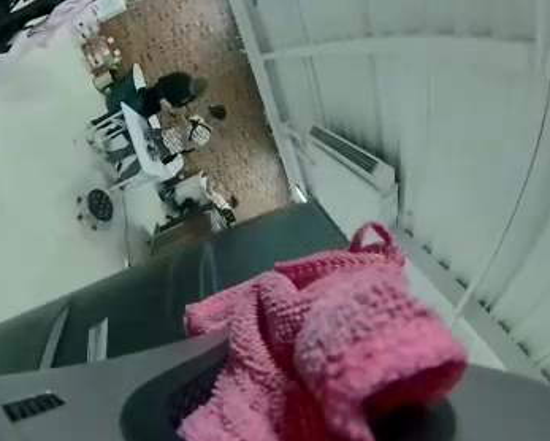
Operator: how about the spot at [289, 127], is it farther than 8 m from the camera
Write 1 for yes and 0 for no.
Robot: 0
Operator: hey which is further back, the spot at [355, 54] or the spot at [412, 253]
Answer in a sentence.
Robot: In terms of distance to the camera, between the spot at [355, 54] and the spot at [412, 253] the larger belongs to the spot at [412, 253].
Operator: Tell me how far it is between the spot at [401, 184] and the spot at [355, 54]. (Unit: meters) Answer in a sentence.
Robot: The distance from the spot at [401, 184] to the spot at [355, 54] is 1.22 m.
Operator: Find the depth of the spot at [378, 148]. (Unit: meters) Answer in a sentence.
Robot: Seen from the camera, the spot at [378, 148] lies at a depth of 2.09 m.
